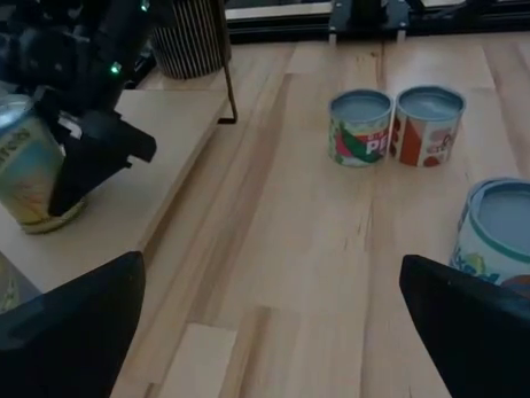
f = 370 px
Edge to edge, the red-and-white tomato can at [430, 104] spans 60 mm.
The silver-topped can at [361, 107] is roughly 59 mm across.
